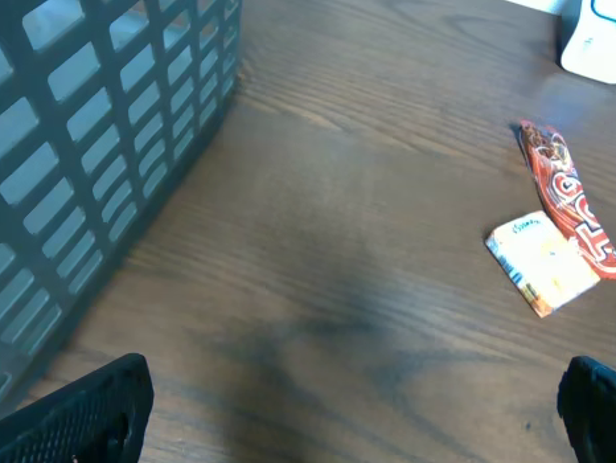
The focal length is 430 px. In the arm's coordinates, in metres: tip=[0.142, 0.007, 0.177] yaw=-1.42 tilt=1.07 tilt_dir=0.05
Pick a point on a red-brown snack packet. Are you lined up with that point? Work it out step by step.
Red-brown snack packet: pixel (542, 143)
Going straight down, the gripper lands: below the picture
Gap right in the picture ≈ 0.216 m
Gap up in the picture ≈ 0.277 m
Picture right, in the arm's axes = (cos(yaw), sin(yaw)) = (cos(-1.42), sin(-1.42)) = (0.150, -0.989)
Picture up, in the arm's axes = (-sin(yaw), cos(yaw)) = (0.989, 0.150)
Move = gap right × picture right + gap up × picture up = 0.216 × (0.150, -0.989) + 0.277 × (0.989, 0.150) = (0.306, -0.172) m
Goal = tip + move = (0.142, 0.007) + (0.306, -0.172) = (0.448, -0.165) m
Distance to move = √(0.306² + (-0.172)²) = 0.351 m
Lined up (within 0.02 m)? 0.351 ≥ 0.02, so no
